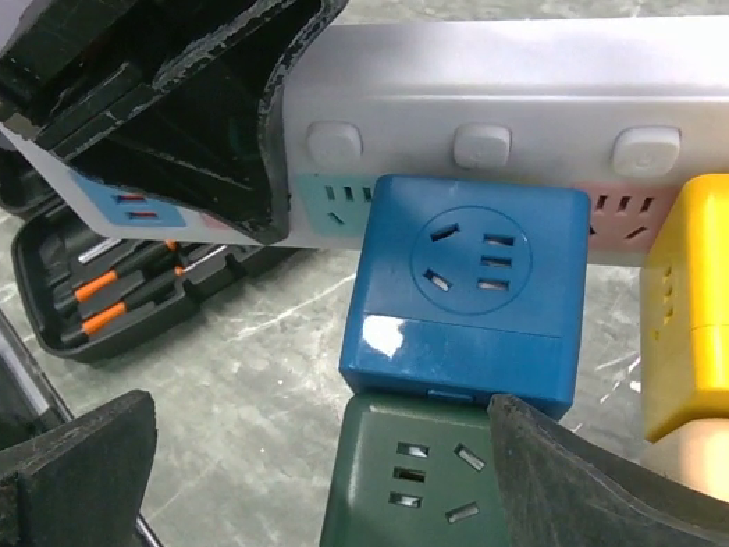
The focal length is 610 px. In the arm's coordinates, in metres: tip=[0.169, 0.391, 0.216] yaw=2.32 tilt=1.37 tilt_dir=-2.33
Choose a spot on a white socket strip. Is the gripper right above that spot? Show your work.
White socket strip: at (612, 107)
Spot straight below the gripper: (333, 422)
Offset right in the picture ≈ 0.079 m
Offset up in the picture ≈ 0.064 m
Picture right, in the arm's axes = (cos(yaw), sin(yaw)) = (cos(2.32), sin(2.32)) = (-0.681, 0.732)
Picture up, in the arm's axes = (-sin(yaw), cos(yaw)) = (-0.732, -0.681)
Move = offset right × picture right + offset up × picture up = 0.079 × (-0.681, 0.732) + 0.064 × (-0.732, -0.681) = (-0.101, 0.014) m
Goal = tip + move = (0.169, 0.391) + (-0.101, 0.014) = (0.068, 0.405) m
Distance to move = √((-0.101)² + 0.014²) = 0.102 m
Lined up (within 0.02 m)? 0.102 ≥ 0.02, so no
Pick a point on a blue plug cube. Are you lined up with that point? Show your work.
Blue plug cube: at (465, 306)
Spot straight below the gripper: (333, 422)
Offset right in the picture ≈ 0.038 m
Offset up in the picture ≈ 0.023 m
Picture right, in the arm's axes = (cos(yaw), sin(yaw)) = (cos(2.32), sin(2.32)) = (-0.681, 0.732)
Picture up, in the arm's axes = (-sin(yaw), cos(yaw)) = (-0.732, -0.681)
Move = offset right × picture right + offset up × picture up = 0.038 × (-0.681, 0.732) + 0.023 × (-0.732, -0.681) = (-0.043, 0.012) m
Goal = tip + move = (0.169, 0.391) + (-0.043, 0.012) = (0.126, 0.403) m
Distance to move = √((-0.043)² + 0.012²) = 0.045 m
Lined up (within 0.02 m)? 0.045 ≥ 0.02, so no
